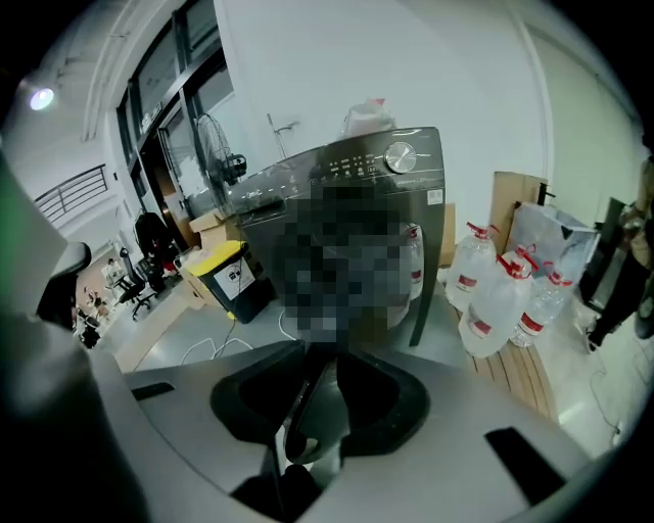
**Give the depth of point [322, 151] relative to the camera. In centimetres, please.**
Approximately 29.4 cm.

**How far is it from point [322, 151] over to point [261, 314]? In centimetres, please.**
116.2 cm

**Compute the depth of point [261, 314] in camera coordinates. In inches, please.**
The depth is 44.7 in.

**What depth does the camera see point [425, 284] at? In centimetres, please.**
Approximately 41.8 cm.

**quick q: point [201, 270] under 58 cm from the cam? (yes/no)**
No.

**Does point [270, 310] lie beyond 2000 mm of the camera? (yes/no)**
No.

